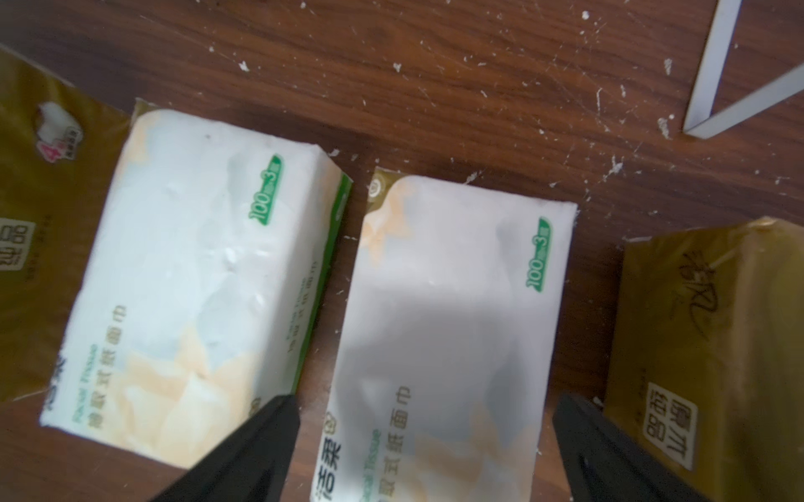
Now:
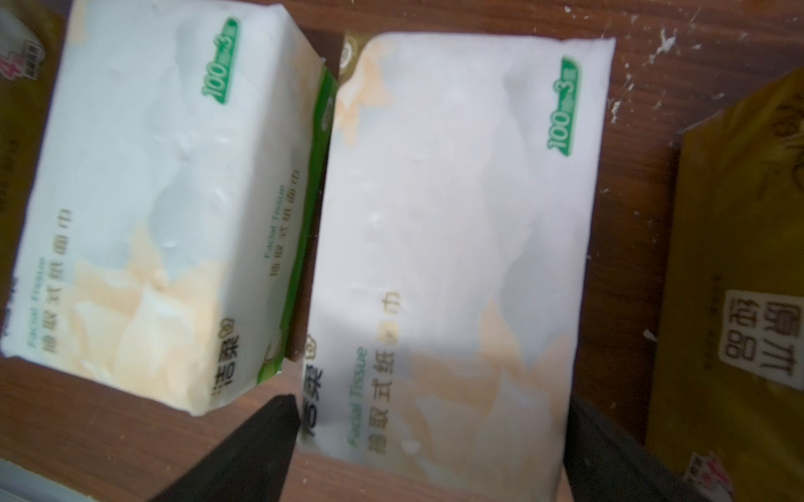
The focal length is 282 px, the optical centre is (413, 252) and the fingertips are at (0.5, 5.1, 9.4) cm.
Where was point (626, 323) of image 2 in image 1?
[581, 390]
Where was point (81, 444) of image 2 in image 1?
[81, 493]
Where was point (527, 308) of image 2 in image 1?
[505, 406]
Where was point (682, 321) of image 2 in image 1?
[620, 397]
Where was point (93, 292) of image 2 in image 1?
[142, 378]
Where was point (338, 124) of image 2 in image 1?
[365, 243]
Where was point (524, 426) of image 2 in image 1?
[500, 495]
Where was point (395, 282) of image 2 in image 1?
[407, 381]
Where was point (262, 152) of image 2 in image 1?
[293, 260]
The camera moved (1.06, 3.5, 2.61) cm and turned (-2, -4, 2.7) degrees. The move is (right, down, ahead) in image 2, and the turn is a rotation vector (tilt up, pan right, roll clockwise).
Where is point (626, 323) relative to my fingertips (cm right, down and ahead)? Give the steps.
Same point in image 1: (581, 390)
Lens distortion: small, but non-square pixels can throw off triangulation
Depth ≈ 13.5 cm
Right of the camera ≈ 10.2 cm
Down from the camera ≈ 3.2 cm
From the fingertips = (right, down, depth) − fingertips = (10.2, 3.2, 13.5) − (0.5, 5.1, 9.4) = (9.7, -1.9, 4.1) cm
Between the fingers? no
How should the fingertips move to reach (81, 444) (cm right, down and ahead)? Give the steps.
Same point in image 1: (81, 493)
Lens distortion: small
With the camera's turn undone = (81, 493) rotated by (2, 4, -2.7) degrees = (143, 474)
Disparity in x = 143 − 81 = 62 px
Pixels from centre = 143 − 413 = -270 px
Depth = (focal length × move right − pixels from centre × move ahead) / disparity = (282 × 1.06 − (-270) × 2.61) / 62 = (298.92 − (-704.7)) / 62 = 1003.62 / 62 = 16.2 cm
Right of the camera ≈ -19.2 cm
Down from the camera ≈ 10.4 cm
From the fingertips = (right, down, depth) − fingertips = (-19.2, 10.4, 16.2) − (0.5, 5.1, 9.4) = (-19.7, 5.3, 6.8) cm
Between the fingers? no
